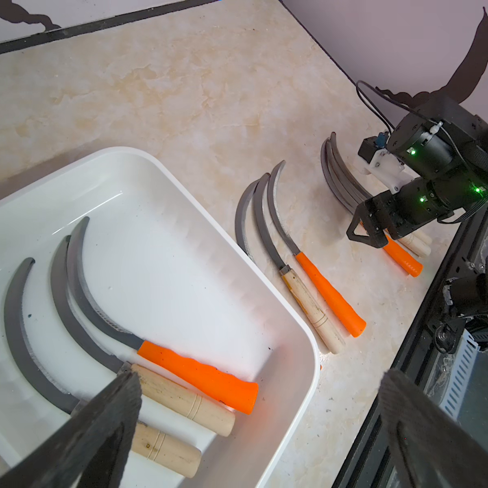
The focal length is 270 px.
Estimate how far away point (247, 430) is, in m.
0.311
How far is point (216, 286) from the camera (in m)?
0.369
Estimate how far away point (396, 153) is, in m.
0.318
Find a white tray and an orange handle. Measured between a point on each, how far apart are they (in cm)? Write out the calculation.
White tray: at (160, 255), depth ~ 35.9 cm
Orange handle: at (220, 385), depth ~ 31.6 cm
Gap across the image ~ 16.1 cm
Depth gap = 35.9 - 31.6 = 4.3 cm
Straight-line distance = sqrt(gap across the image**2 + depth gap**2) = sqrt(16.1**2 + 4.3**2) = 16.7 cm
